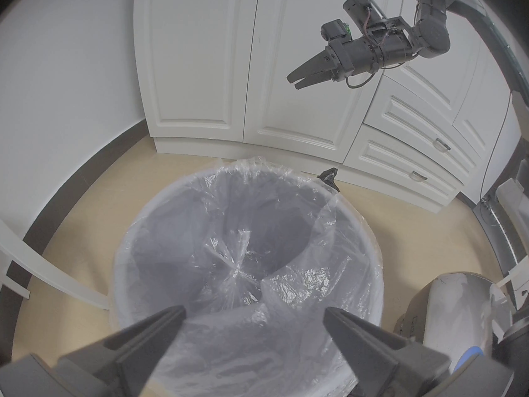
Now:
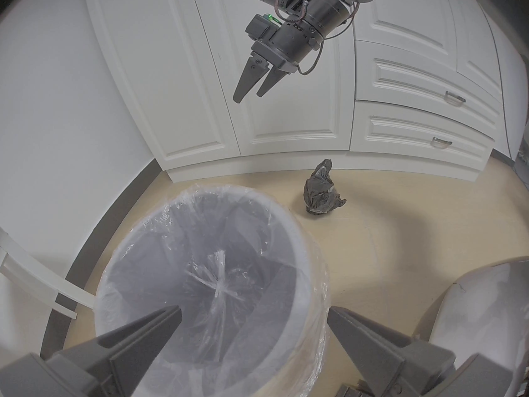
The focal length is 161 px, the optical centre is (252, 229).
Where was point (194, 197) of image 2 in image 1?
[251, 170]
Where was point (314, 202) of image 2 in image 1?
hidden
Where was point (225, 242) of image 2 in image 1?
[254, 223]
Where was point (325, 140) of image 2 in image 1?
[325, 150]
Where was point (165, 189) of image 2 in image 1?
[147, 158]
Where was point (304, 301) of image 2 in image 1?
[379, 273]
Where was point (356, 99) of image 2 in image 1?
[363, 123]
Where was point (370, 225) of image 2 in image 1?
hidden
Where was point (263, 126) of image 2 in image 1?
[275, 120]
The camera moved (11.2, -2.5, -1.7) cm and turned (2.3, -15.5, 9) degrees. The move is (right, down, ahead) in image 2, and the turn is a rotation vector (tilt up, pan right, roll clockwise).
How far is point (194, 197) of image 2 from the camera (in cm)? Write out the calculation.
Same point in image 1: (251, 170)
Lens distortion: small
Without the rotation = (251, 170) rotated by (-2.3, 15.5, -9) degrees = (286, 173)
Shift in x = 286 - 194 = 92 px
Pixels from centre = 286 - 252 = 34 px
Depth = (focal length × move right - pixels from centre × move ahead) / shift = (161 × 11.2 - 34 × (-1.7)) / 92 = (1803.2 - (-57.8)) / 92 = 1861 / 92 = 20.2 cm
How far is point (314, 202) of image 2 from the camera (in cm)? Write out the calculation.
Same point in image 1: hidden, so can't triangulate
Estimated depth ≈ 37.1 cm
